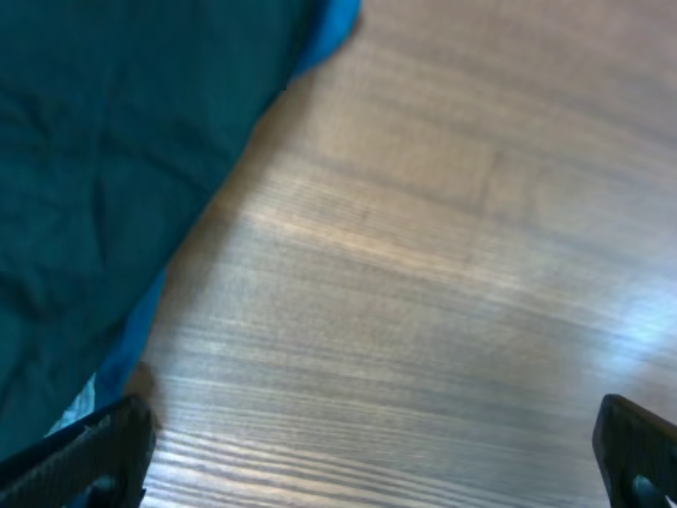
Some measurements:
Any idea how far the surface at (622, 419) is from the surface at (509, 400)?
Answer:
232mm.
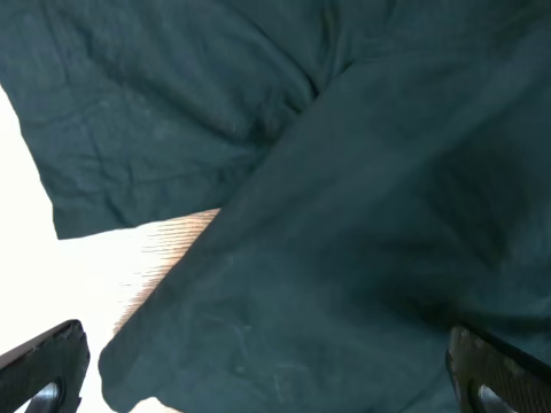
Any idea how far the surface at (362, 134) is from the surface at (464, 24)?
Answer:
103mm.
